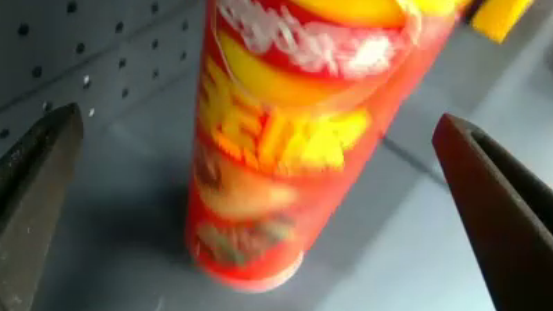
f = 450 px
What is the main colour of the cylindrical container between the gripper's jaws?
It is mainly red, with yellow and orange areas.
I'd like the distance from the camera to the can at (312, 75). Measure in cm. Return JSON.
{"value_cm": 11.3}
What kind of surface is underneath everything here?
It is a smooth, greyish surface with a dark line running across part of it.
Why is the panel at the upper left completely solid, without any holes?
It isn't solid, as the panel at the upper left has rows of small holes in it.
